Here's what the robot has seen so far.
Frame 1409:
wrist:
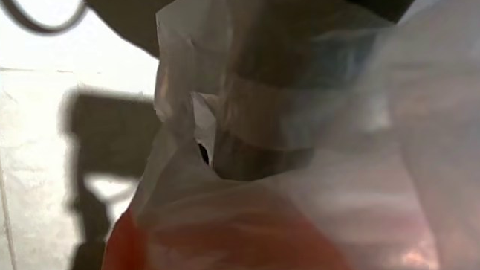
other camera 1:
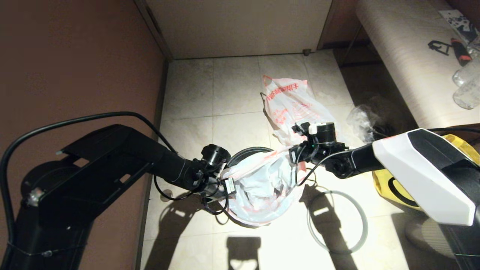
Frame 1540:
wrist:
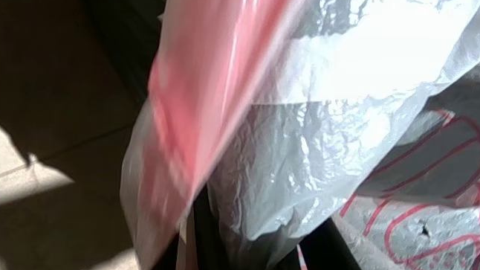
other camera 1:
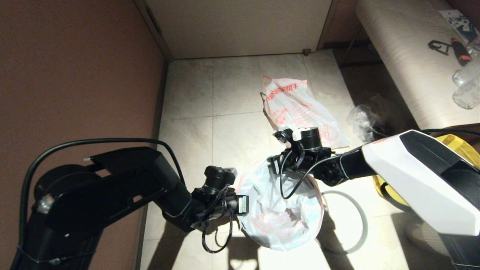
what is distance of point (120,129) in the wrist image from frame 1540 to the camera approximately 36.0 cm
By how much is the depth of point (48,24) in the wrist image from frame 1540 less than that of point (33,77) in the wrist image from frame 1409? 4.8 cm
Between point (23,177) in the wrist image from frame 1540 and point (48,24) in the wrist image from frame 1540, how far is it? approximately 11.0 cm
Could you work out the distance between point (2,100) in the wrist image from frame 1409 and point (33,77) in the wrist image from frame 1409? approximately 3.2 cm
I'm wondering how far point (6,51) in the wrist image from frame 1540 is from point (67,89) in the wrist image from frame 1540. approximately 4.5 cm
